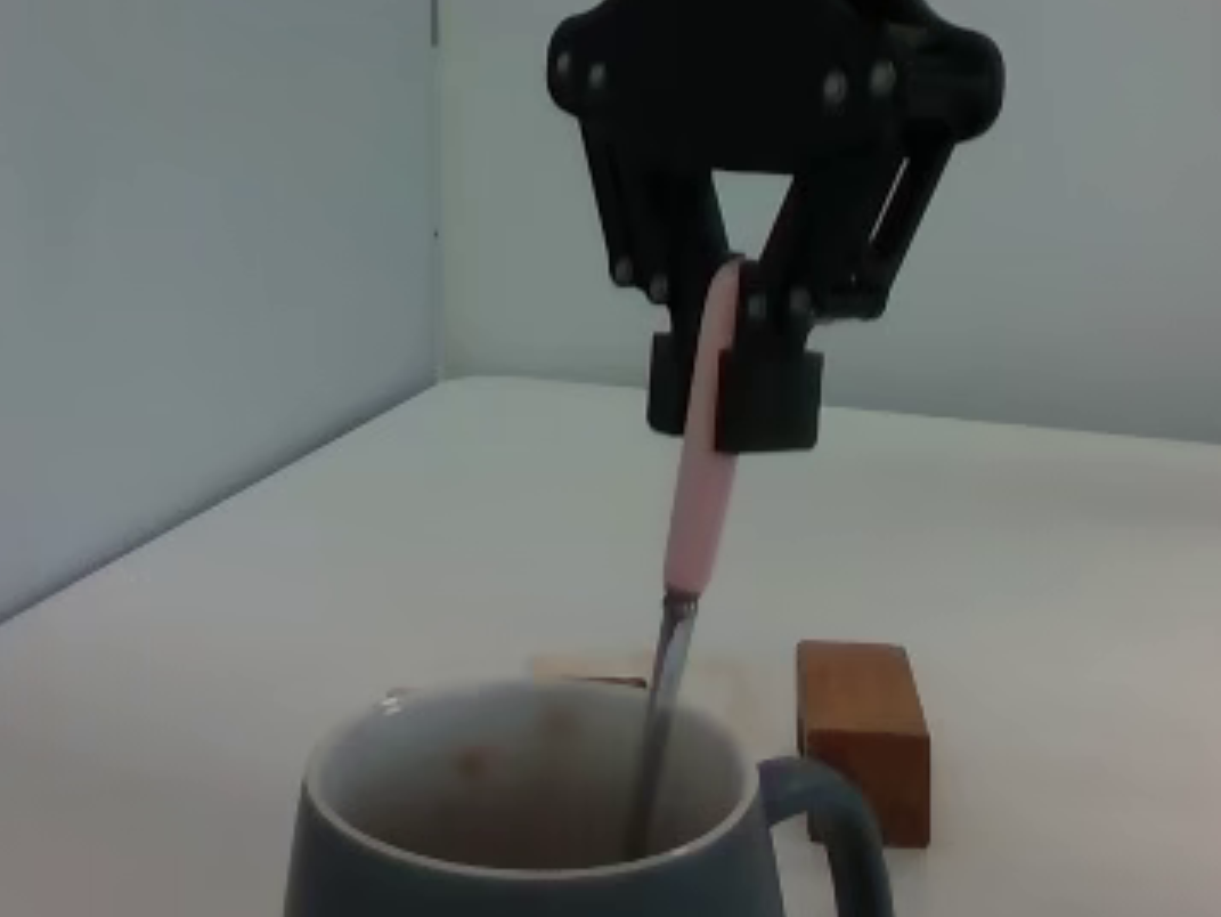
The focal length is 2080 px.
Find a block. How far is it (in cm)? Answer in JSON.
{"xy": [860, 716], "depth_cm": 52.6}
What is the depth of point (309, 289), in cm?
87.2
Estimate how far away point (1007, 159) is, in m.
0.90
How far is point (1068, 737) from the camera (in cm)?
58.2
